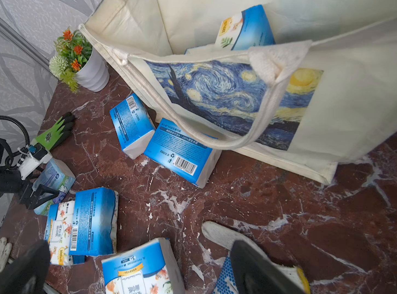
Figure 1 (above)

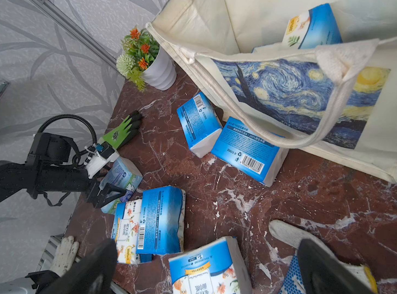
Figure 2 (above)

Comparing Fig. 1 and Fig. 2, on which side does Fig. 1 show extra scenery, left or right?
Right
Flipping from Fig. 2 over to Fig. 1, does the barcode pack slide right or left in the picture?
Left
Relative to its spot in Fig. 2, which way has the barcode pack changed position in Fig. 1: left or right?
Left
